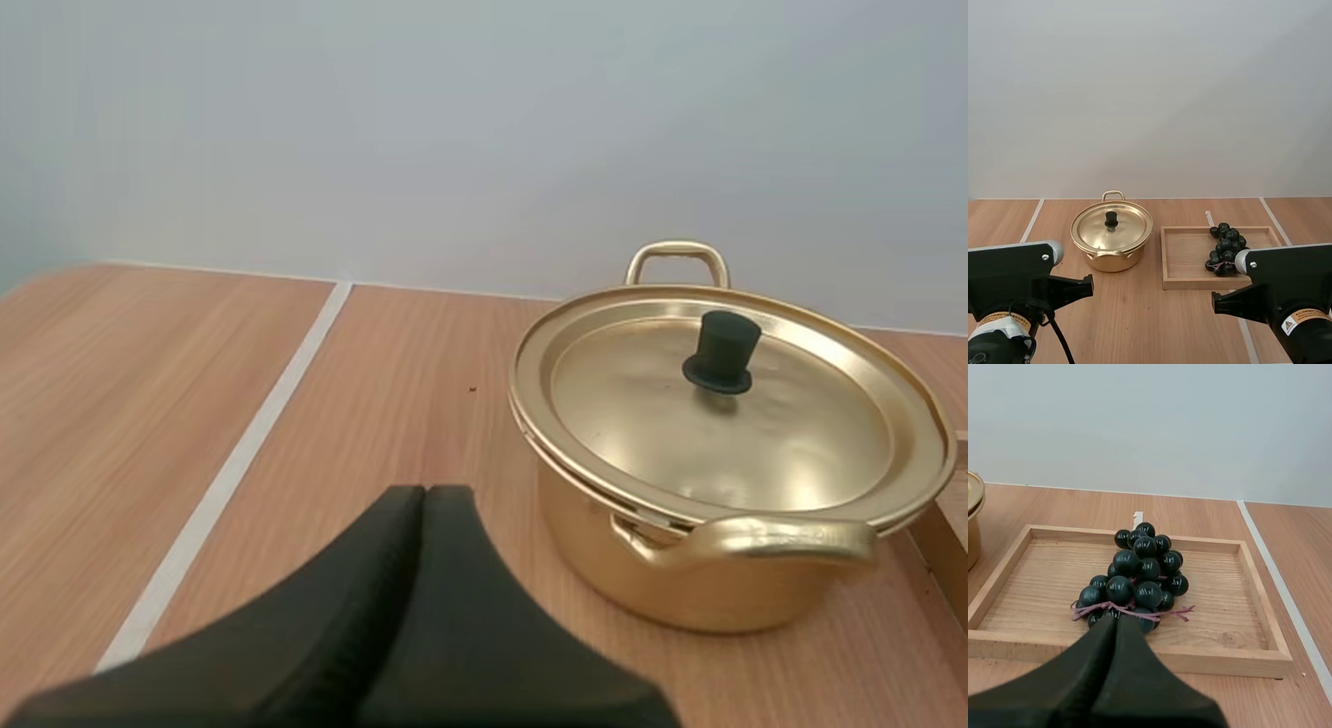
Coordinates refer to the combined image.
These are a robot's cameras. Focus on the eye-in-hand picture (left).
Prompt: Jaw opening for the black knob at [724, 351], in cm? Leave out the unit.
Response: 2.1

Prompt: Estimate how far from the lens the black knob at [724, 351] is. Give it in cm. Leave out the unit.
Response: 26.8

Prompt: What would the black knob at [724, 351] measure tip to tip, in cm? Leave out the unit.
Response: 3.2

